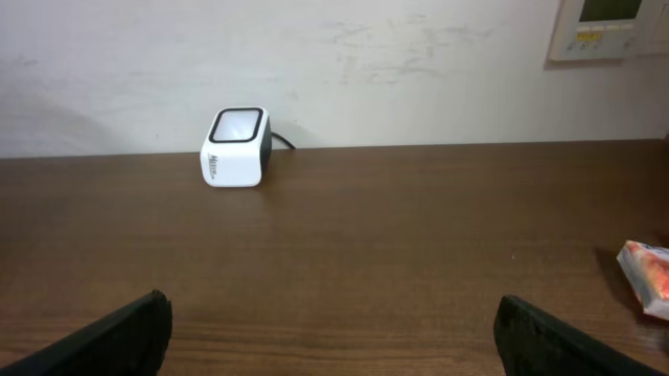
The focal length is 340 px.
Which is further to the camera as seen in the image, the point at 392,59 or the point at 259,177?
the point at 392,59

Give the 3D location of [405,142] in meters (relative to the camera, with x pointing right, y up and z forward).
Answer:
(0.134, 0.082, 0.622)

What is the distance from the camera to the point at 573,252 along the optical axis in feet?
1.166

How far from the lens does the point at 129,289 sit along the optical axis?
339mm

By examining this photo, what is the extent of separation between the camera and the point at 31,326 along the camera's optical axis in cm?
30.6

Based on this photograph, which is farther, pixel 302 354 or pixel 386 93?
pixel 386 93

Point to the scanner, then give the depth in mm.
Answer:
(235,146), 492 mm

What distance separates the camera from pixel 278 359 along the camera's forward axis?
26.6 centimetres

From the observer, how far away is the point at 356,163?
56.7cm

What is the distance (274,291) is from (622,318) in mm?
304

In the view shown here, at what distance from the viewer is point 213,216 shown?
448 millimetres

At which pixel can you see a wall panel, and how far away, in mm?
(613, 25), 509 mm

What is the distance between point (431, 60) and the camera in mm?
550

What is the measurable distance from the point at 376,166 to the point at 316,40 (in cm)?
22.5

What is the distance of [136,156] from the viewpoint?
63.8 centimetres

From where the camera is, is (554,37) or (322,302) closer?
(322,302)

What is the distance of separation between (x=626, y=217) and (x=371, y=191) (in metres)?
0.310

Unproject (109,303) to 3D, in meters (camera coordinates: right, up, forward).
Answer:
(-0.215, -0.113, 0.325)

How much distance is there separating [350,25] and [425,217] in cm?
32.3
